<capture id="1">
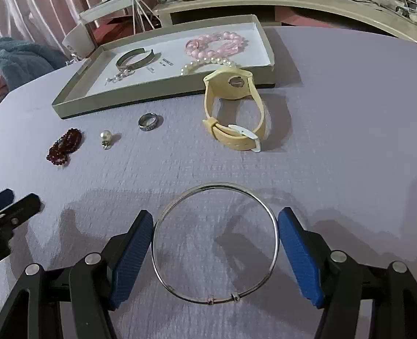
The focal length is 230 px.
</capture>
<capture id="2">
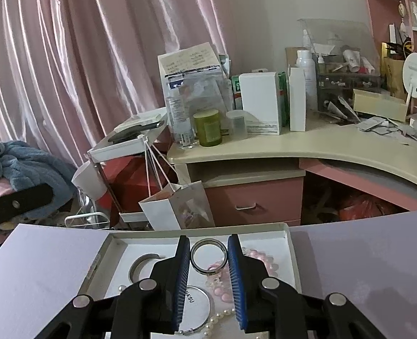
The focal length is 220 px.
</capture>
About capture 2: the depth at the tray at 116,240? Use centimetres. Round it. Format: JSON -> {"result_cm": 35}
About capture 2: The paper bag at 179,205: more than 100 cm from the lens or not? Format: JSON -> {"result": false}
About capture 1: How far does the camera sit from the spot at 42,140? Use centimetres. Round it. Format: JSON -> {"result_cm": 26}
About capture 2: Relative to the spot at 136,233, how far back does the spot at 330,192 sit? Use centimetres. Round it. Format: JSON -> {"result_cm": 49}
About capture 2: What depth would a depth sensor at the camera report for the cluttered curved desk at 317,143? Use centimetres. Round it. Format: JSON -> {"result_cm": 56}
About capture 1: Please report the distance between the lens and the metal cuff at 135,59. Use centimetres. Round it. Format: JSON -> {"result_cm": 33}
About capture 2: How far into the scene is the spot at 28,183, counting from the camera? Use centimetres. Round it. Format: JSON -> {"result_cm": 76}
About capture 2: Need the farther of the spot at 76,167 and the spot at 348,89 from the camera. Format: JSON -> {"result": "spot at 76,167"}
